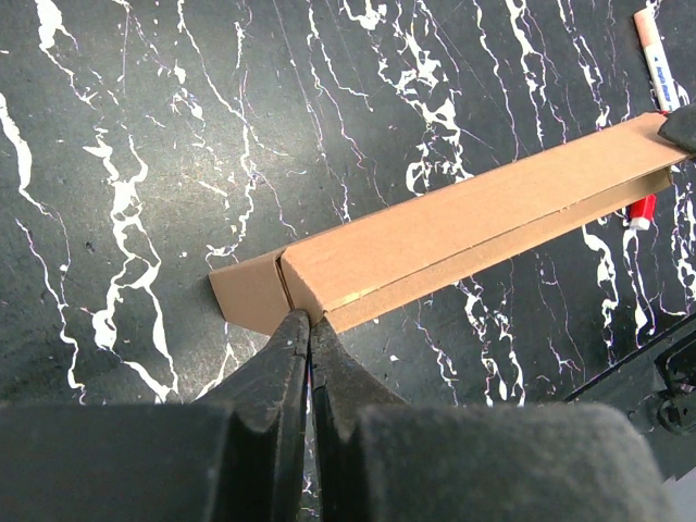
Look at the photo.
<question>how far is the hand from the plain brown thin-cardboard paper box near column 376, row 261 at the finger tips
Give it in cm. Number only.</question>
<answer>2.9</answer>
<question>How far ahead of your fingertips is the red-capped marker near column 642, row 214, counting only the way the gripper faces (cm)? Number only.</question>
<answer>20.5</answer>
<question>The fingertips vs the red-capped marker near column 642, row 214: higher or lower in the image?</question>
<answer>lower</answer>
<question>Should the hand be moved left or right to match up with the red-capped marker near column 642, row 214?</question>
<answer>right</answer>
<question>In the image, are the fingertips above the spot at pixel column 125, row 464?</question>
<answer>yes</answer>
